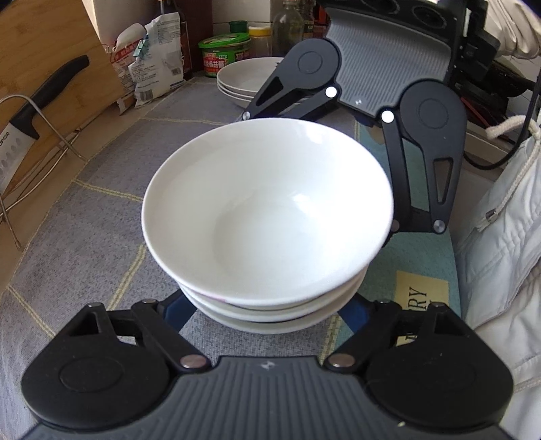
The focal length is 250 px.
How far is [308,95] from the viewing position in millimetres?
156

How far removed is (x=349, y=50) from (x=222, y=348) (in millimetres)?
202

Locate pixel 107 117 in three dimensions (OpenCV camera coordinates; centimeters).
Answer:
(-28.1, -19.2, 34.6)

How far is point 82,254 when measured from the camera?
6.97 inches

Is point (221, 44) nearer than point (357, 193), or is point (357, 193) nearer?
point (357, 193)

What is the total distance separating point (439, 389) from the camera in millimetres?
41

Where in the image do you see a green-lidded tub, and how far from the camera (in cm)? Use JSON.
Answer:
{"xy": [225, 54], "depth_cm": 38.4}

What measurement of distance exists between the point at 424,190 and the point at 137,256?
278mm

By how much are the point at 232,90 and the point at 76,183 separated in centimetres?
22.8

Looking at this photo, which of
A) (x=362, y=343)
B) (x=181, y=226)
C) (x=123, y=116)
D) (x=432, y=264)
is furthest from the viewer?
(x=123, y=116)

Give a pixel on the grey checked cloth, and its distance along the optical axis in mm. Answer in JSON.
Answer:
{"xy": [101, 203], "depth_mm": 216}

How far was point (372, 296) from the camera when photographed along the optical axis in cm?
16.1

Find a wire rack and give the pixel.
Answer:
[59, 136]

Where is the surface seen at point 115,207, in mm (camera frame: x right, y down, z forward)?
(-147, -19, 211)

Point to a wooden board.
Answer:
[51,51]

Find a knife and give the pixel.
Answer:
[34,112]

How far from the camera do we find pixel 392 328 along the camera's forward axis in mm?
75

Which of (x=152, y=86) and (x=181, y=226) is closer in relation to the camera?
(x=181, y=226)

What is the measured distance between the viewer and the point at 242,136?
0.446 feet

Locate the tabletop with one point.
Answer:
(61, 162)

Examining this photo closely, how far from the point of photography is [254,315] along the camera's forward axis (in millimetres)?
79

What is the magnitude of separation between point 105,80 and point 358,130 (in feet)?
1.157

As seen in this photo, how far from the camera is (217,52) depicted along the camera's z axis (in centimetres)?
38.0
